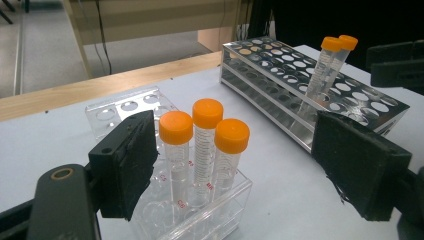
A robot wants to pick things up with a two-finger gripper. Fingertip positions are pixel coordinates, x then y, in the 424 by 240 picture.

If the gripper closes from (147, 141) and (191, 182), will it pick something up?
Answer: Yes

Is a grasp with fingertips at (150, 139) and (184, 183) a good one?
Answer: Yes

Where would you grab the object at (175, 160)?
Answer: [[154, 133], [192, 185]]

